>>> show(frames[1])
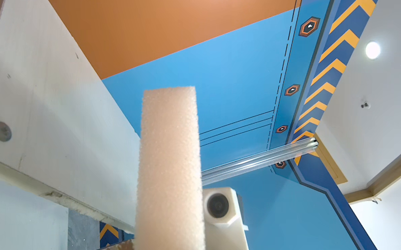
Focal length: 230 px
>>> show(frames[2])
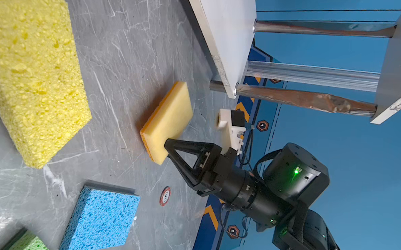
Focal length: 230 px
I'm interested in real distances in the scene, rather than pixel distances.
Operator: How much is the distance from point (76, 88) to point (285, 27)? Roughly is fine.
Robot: 513 millimeters
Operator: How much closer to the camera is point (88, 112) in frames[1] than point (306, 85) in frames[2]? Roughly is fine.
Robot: 685 millimeters
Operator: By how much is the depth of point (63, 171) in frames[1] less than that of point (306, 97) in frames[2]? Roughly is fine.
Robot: 344 millimeters
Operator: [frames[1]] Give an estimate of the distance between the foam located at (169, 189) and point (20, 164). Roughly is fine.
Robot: 108 millimeters
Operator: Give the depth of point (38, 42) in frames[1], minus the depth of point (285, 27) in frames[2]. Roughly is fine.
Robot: -380 millimeters
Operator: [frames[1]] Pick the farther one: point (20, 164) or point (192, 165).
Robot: point (20, 164)
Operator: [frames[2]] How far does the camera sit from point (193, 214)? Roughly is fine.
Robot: 702 millimeters
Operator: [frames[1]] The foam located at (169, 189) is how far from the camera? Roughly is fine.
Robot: 94 millimeters
